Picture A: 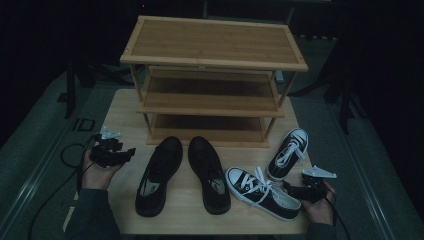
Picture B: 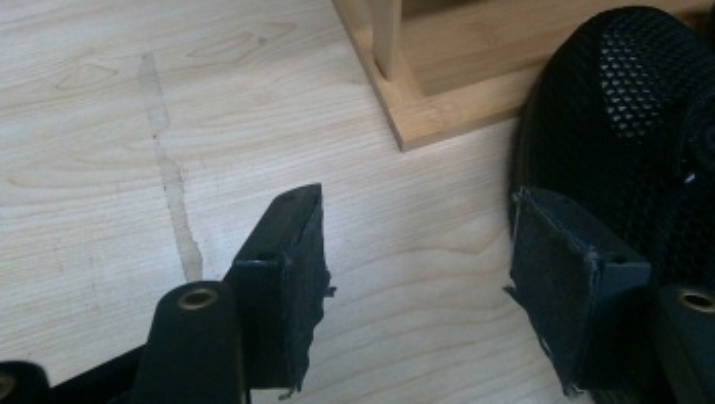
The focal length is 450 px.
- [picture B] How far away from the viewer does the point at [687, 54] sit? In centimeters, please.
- roughly 16.6cm
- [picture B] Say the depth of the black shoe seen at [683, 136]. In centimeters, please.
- roughly 13.4cm
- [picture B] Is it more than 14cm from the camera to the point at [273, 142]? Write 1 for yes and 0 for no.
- 1
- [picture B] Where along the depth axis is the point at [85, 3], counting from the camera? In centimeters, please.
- roughly 27.0cm
